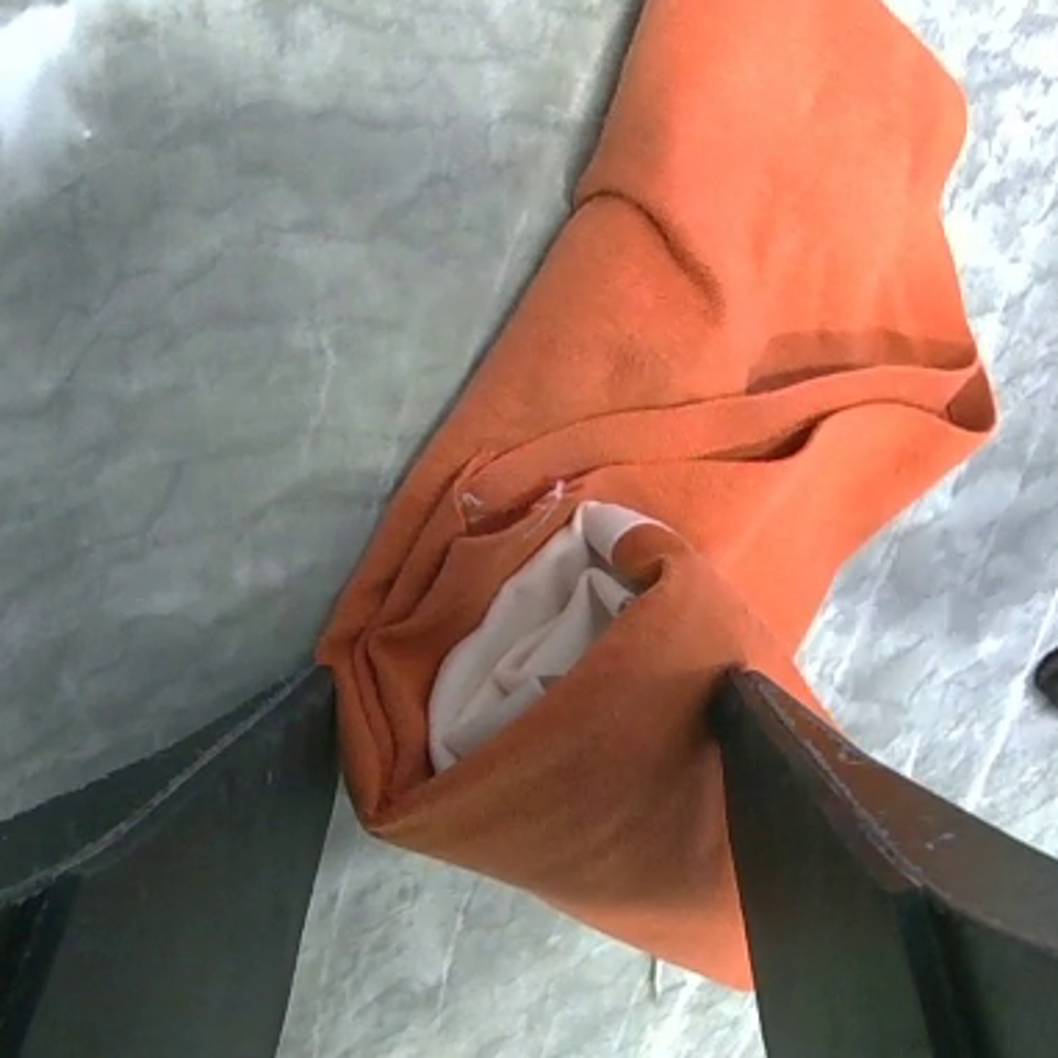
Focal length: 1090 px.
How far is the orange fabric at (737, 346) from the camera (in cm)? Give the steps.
Real size ≈ 14.3 cm
Edges: (506, 879), (883, 10)
Apparent size = √((883 - 506)² + (879 - 10)²) = 947 px
Depth = focal length × real size / apparent size = 1090 × 14.3 / 947 = 16.5 cm
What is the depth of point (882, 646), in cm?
23.6
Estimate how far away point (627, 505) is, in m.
0.160
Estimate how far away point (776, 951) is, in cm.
11.3
